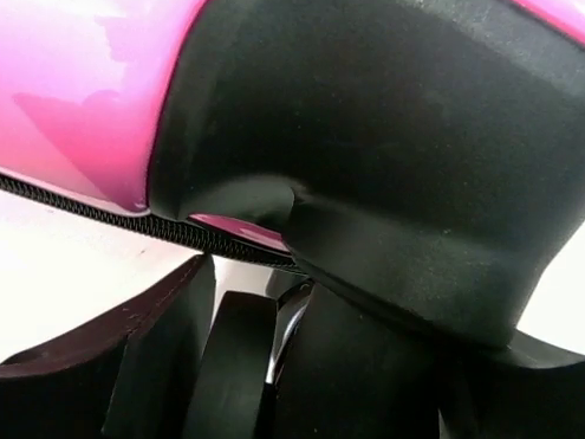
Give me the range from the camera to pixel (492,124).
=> 0.07 meters
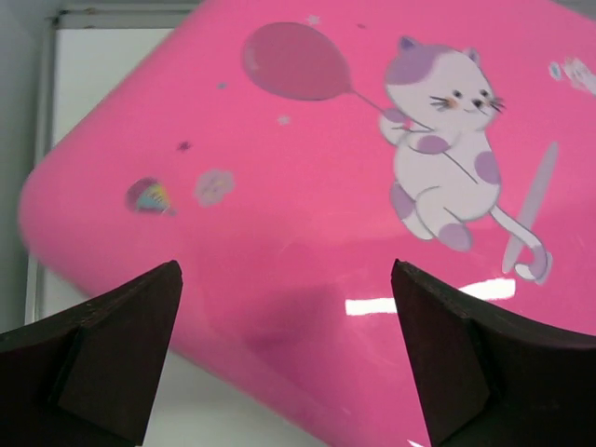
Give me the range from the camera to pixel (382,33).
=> 0.25 meters
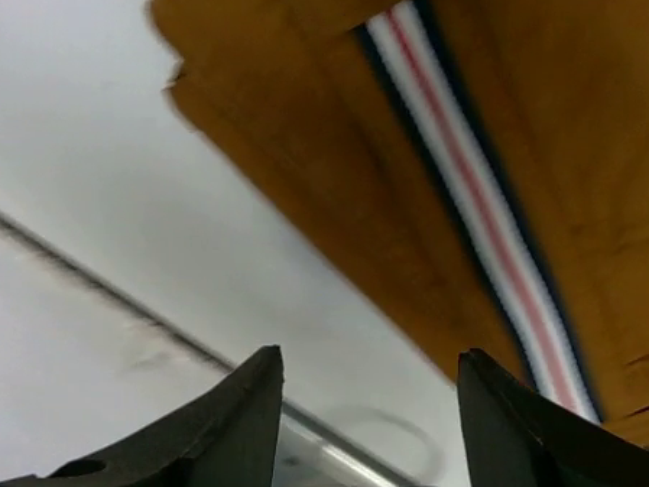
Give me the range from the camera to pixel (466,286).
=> 0.16 meters
